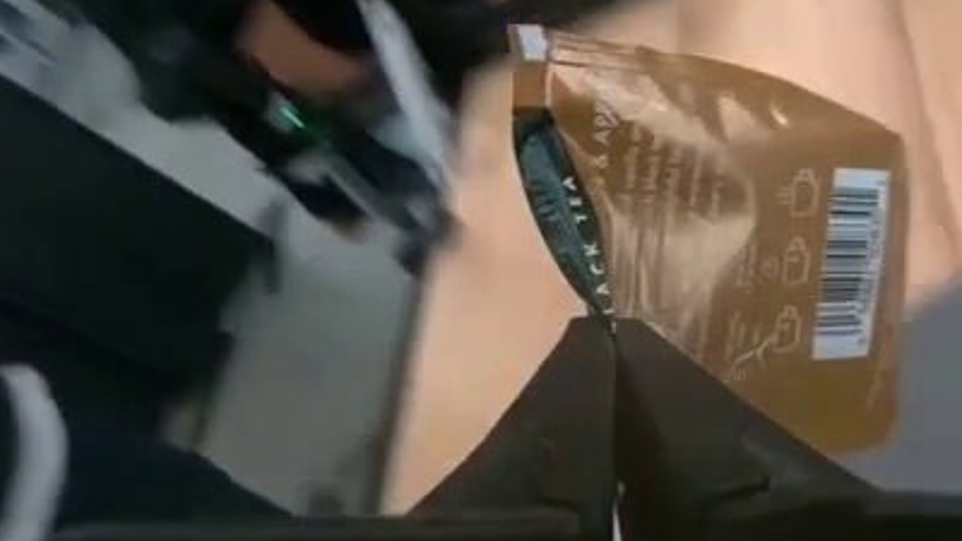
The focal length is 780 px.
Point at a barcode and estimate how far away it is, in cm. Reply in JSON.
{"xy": [862, 183], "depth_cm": 13.0}
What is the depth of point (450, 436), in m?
0.462
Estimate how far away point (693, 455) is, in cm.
6.8
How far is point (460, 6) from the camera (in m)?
0.676
